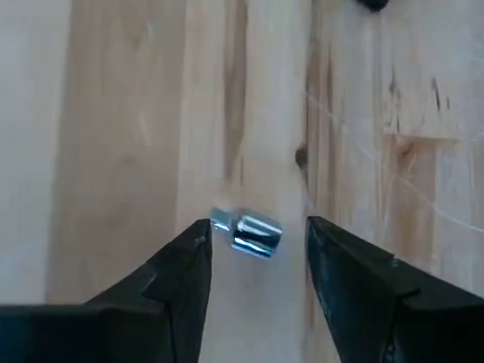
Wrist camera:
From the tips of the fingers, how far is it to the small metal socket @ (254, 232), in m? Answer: roughly 0.007 m
